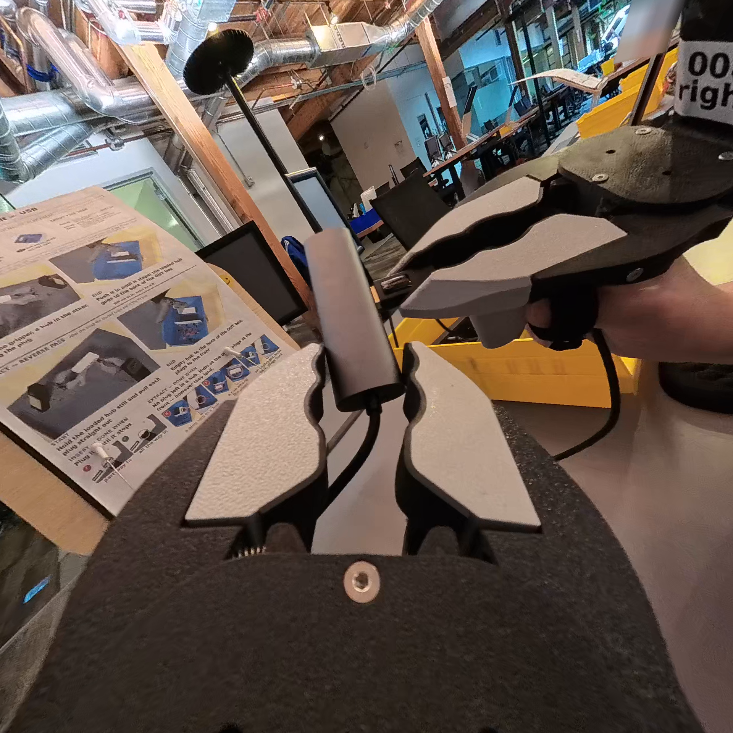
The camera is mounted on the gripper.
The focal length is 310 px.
Distance of the surface at <57, 558> from the lens? Roughly is fine. Tell me briefly. -> The depth of the surface at <57, 558> is 2.41 m.
How far would I have to move to get from the surface at <491, 448> to the surface at <439, 156> in a straight line? Roughly is fine. Tell me briefly. -> The Euclidean distance from the surface at <491, 448> to the surface at <439, 156> measures 5.22 m.
If I drew a straight line from the surface at <676, 617> to the surface at <262, 333>, how long would it be? Roughly is fine. Tell me briefly. -> The distance separating the surface at <676, 617> and the surface at <262, 333> is roughly 0.49 m.
am i right that the surface at <667, 577> is further from camera than the surface at <439, 156> -> Nope.
